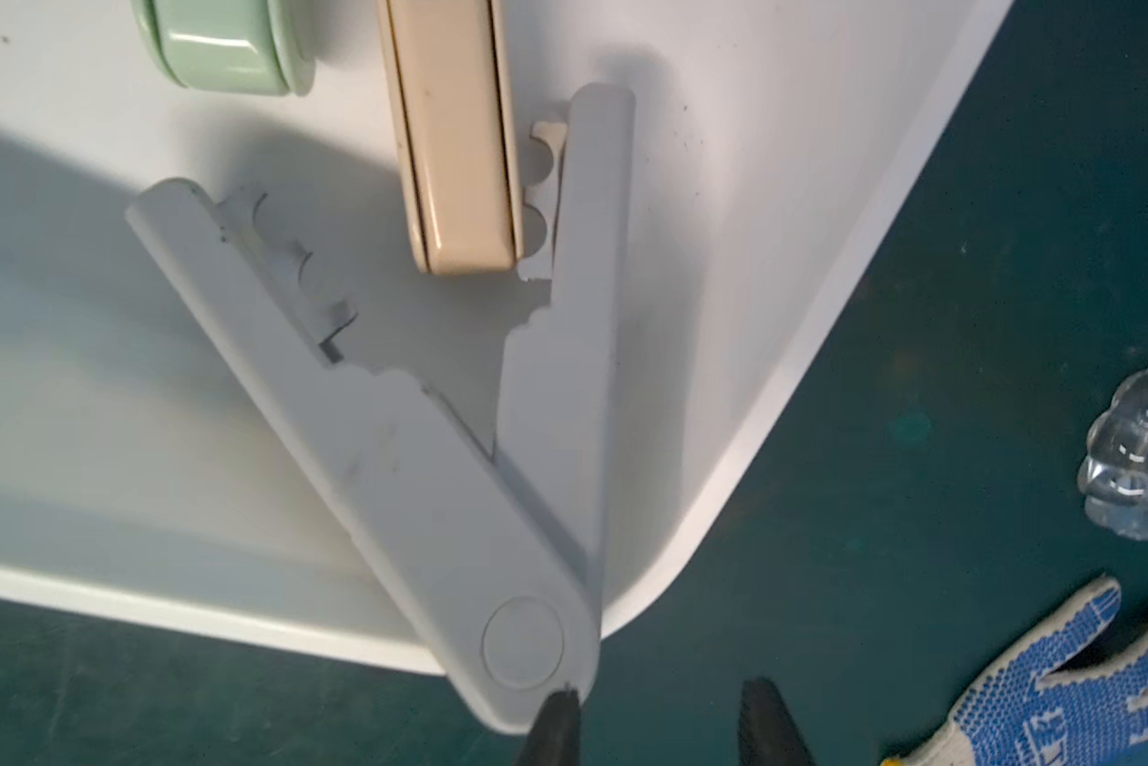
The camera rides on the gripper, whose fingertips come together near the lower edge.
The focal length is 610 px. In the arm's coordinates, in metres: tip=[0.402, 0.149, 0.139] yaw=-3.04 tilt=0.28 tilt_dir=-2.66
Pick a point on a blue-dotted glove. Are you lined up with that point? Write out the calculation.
Blue-dotted glove: pixel (1056, 709)
Going straight down, the gripper lands at: (553, 422)
Error right in the image ≈ 0.267 m
Error up in the image ≈ -0.183 m
Image right, in the arm's axes = (cos(yaw), sin(yaw)) = (cos(-3.04), sin(-3.04)) = (-0.995, -0.101)
Image up, in the arm's axes = (-sin(yaw), cos(yaw)) = (0.101, -0.995)
Move = error right × image right + error up × image up = 0.267 × (-0.995, -0.101) + (-0.183) × (0.101, -0.995) = (-0.284, 0.155) m
Goal = tip + move = (0.402, 0.149) + (-0.284, 0.155) = (0.118, 0.304) m
Length of the move = √((-0.284)² + 0.155²) = 0.324 m
Lined up (within 0.02 m)? 0.324 ≥ 0.02, so no
